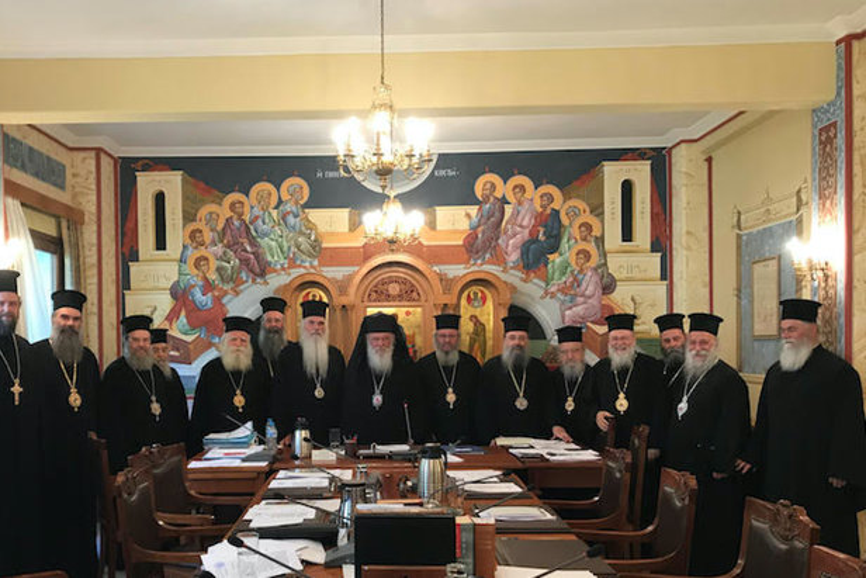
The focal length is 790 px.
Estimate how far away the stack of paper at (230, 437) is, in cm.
525.8
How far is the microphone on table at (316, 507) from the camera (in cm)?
329.3
